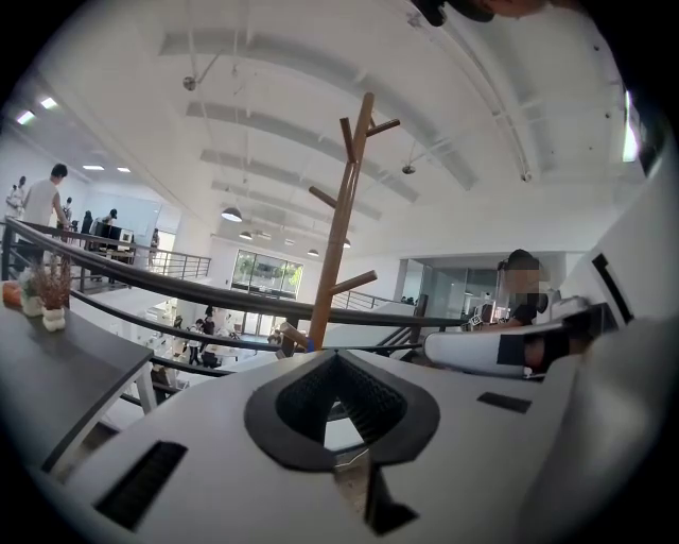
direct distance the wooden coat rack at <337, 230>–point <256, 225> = 670 cm
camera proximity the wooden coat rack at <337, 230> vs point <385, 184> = the wooden coat rack at <337, 230>
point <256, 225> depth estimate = 590 cm
